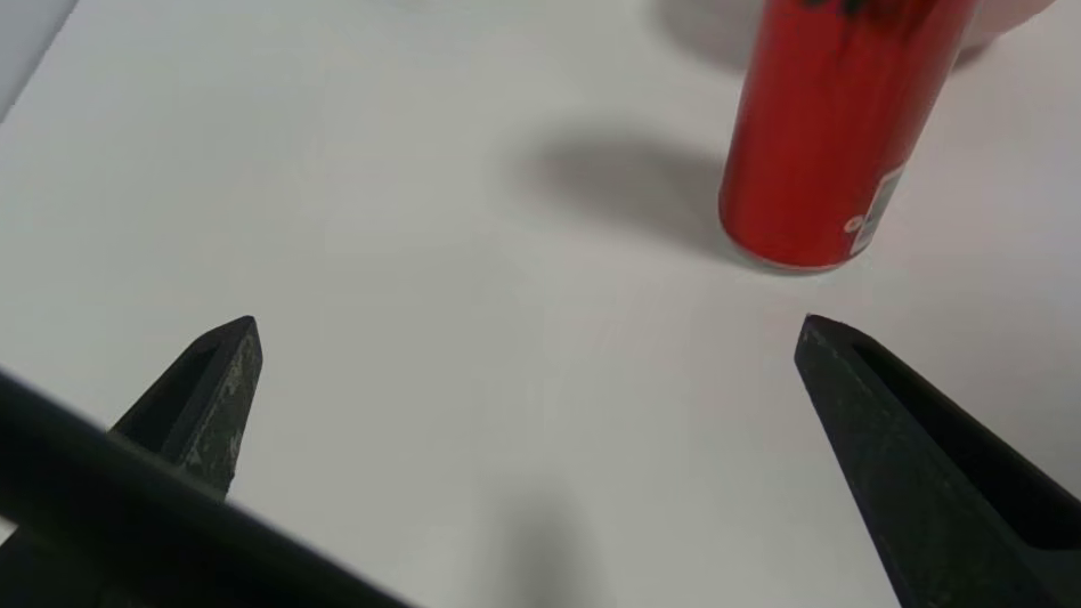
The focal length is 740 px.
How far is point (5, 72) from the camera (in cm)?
40.4
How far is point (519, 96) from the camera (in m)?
0.35
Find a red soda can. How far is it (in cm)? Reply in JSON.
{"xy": [823, 111], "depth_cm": 21.7}
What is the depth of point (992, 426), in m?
0.22
